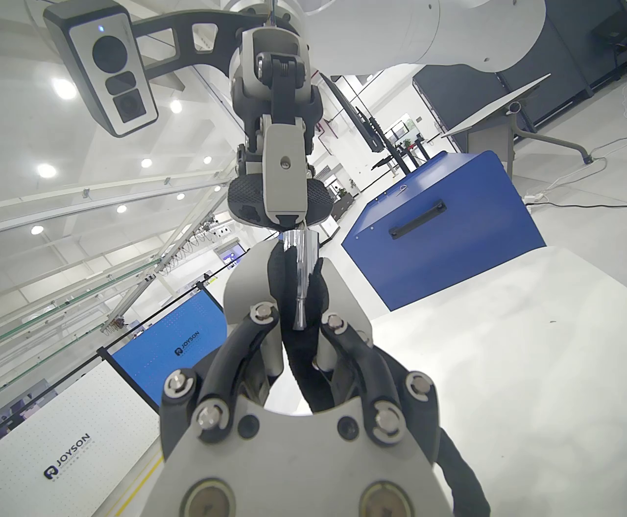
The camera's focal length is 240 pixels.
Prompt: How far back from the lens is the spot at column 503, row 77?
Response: roughly 2.67 metres

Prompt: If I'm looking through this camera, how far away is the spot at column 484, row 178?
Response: roughly 0.49 metres

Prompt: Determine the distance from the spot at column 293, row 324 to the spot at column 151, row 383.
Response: roughly 3.13 metres

